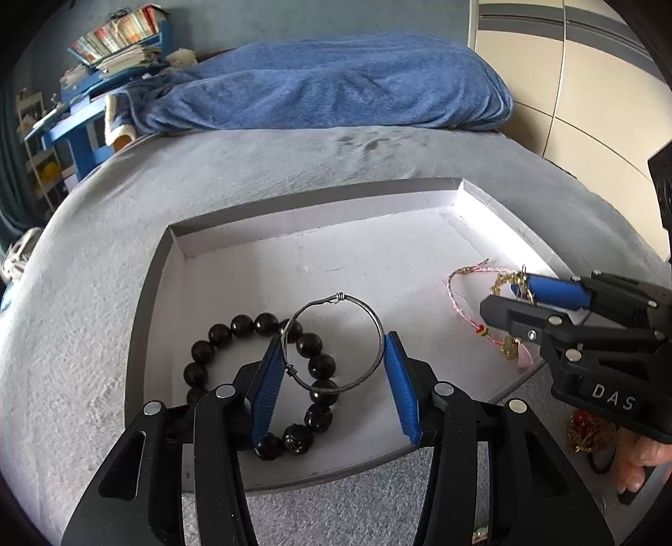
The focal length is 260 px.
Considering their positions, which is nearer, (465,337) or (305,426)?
(305,426)

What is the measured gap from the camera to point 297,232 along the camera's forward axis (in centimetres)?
22.1

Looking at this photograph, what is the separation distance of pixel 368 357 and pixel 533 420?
0.098 meters

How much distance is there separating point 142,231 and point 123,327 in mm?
142

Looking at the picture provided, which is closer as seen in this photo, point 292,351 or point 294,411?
point 294,411

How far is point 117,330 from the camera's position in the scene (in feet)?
0.464

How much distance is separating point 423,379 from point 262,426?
56mm

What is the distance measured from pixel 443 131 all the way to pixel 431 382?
774mm

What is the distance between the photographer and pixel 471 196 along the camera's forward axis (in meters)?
0.236

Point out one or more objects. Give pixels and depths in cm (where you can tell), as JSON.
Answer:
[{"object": "shallow white tray", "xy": [294, 229], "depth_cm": 21.9}, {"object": "gold ring-shaped hair clip", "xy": [501, 280]}, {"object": "pink cord bracelet", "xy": [452, 290]}, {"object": "black bead bracelet", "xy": [242, 326]}, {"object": "heaped blue blanket", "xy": [336, 80], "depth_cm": 59.4}, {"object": "thin silver bangle", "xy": [336, 299]}]

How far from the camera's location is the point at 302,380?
130mm

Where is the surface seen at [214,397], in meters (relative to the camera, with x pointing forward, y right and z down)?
(0.068, -0.038, 0.037)

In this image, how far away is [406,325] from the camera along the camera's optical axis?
0.156 m

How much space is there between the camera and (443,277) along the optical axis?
0.611ft

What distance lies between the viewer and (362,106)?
2.067 ft

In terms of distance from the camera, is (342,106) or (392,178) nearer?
(392,178)

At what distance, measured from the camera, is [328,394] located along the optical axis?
114 millimetres

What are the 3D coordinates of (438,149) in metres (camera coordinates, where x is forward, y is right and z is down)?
(0.463, 0.214, -0.268)
